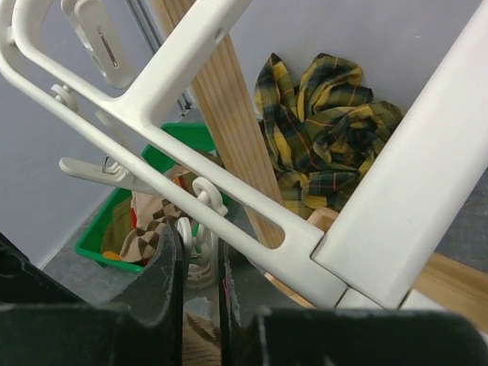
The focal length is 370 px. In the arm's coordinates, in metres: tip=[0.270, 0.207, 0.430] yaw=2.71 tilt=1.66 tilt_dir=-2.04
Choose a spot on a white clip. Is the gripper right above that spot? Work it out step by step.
White clip: at (85, 12)
Where the gripper would land: (205, 238)
Gap right in the picture ≈ -0.034 m
Gap up in the picture ≈ 0.090 m
Picture right, in the arm's axes = (cos(yaw), sin(yaw)) = (cos(2.71), sin(2.71)) = (-0.908, 0.418)
Picture up, in the arm's axes = (-sin(yaw), cos(yaw)) = (-0.418, -0.908)
Move = gap right * picture right + gap up * picture up = -0.034 * (-0.908, 0.418) + 0.090 * (-0.418, -0.908) = (-0.007, -0.096) m
Target = tip + move = (0.270, 0.207) + (-0.007, -0.096) = (0.263, 0.111) m
Length of the move = sqrt((-0.007)^2 + (-0.096)^2) = 0.096 m
Lined up (within 0.02 m)? 0.096 >= 0.02, so no
